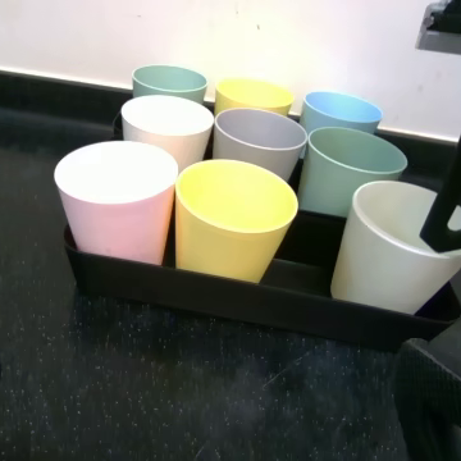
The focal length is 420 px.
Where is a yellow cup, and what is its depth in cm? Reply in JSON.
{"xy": [236, 200], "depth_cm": 29.7}
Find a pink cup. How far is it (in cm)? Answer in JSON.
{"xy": [115, 177], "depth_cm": 29.0}
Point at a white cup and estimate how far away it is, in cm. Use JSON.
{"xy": [392, 273], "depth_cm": 24.4}
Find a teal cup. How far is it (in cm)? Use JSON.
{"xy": [355, 154], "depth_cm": 35.2}
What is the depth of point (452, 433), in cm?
7.0
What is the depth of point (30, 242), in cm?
33.1
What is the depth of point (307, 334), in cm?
28.3
